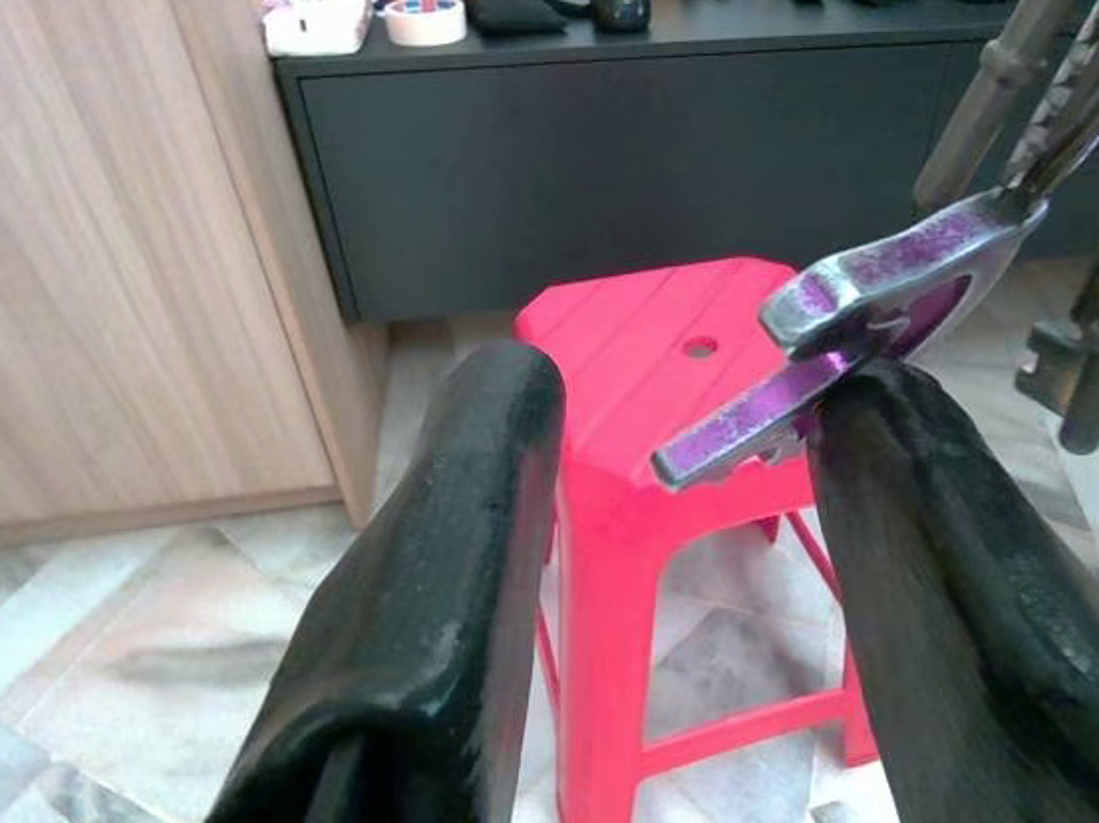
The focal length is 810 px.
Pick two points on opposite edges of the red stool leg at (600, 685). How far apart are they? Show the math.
Real size ≈ 7.1 cm
Edge pixels: (560, 685), (646, 687)
Size in the image = sqrt((646 - 560)^2 + (687 - 685)^2) = 86 px
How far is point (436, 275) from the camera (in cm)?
104.6
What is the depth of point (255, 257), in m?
0.817
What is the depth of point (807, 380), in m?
0.093
